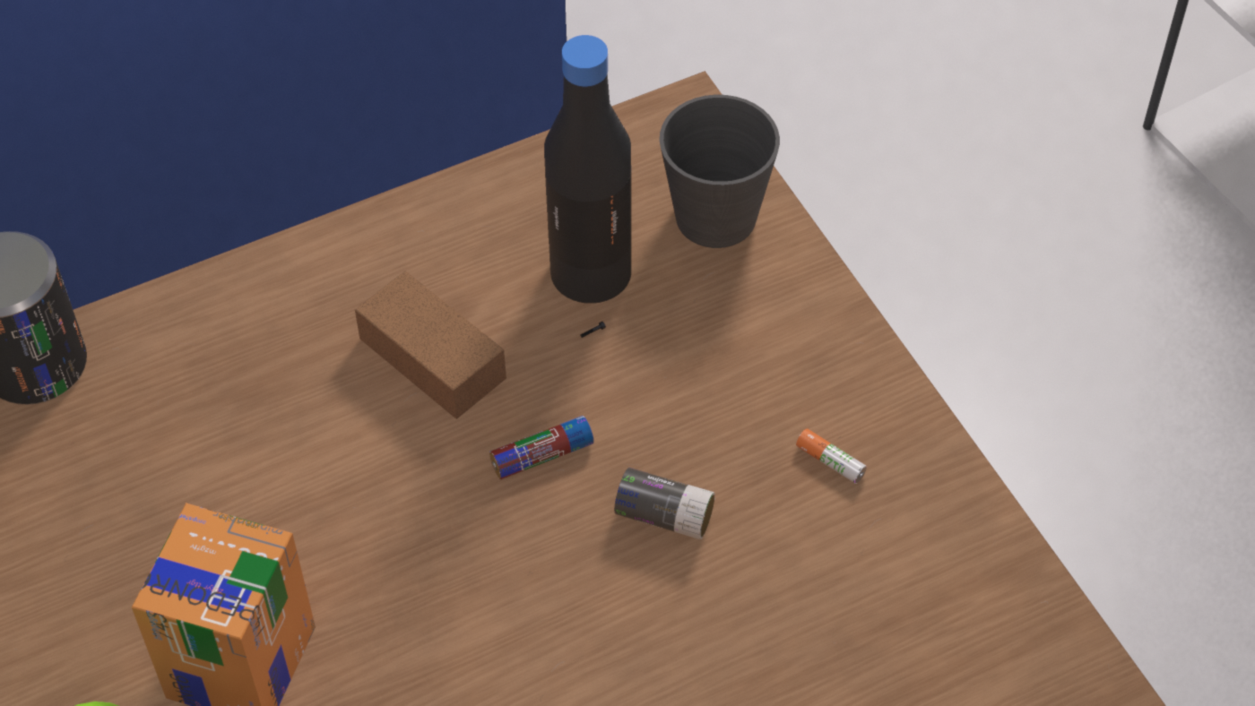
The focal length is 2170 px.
Say whether the box at (225, 611) is located less than 3.3 feet from the camera that shot this. Return a boolean.
false
Say whether the bottle at (588, 181) is located less than 8.3 feet from the camera that shot this. Return a boolean.
true
Say whether point (18, 243) is located less than 10 feet from the camera that shot this. Return a boolean.
true
Say whether the battery at (831, 456) is located less than 3 feet from the camera that shot this. Return a boolean.
false
Say whether point (1085, 327) is located less than 4 feet from the camera that shot this. Return a boolean.
false
